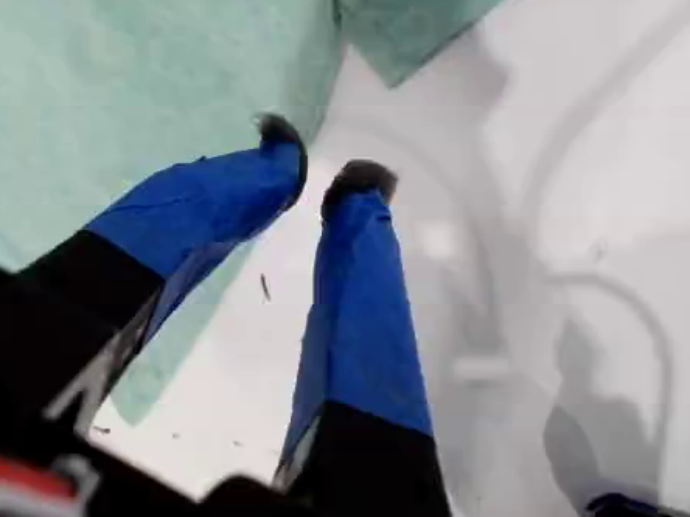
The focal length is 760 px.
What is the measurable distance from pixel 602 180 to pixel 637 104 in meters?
0.027

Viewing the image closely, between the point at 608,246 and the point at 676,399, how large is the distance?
61mm

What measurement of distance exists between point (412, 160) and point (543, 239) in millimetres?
55

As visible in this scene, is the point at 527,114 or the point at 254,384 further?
the point at 254,384

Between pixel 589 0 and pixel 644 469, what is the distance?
0.169 meters

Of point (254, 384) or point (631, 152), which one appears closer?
point (631, 152)

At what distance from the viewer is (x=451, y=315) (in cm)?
30.0

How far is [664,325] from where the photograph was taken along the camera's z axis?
0.267 meters

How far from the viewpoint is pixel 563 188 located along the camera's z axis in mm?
264

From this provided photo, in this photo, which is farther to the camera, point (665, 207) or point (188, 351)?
point (188, 351)

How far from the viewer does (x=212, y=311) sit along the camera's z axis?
35.3 cm

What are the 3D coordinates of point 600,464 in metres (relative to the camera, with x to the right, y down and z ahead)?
(0.097, 0.079, 0.293)

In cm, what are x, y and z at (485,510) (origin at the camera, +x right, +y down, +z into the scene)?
(5.8, 10.4, 31.8)

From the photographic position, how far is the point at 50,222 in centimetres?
36.9

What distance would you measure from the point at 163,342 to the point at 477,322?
15.8 centimetres

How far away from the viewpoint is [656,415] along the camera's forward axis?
10.97 inches

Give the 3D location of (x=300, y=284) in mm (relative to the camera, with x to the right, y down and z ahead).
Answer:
(-19, 11, 329)

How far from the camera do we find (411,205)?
28.8 centimetres

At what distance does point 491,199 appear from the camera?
0.904ft

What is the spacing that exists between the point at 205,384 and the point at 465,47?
0.667 ft

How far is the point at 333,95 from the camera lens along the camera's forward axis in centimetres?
28.4
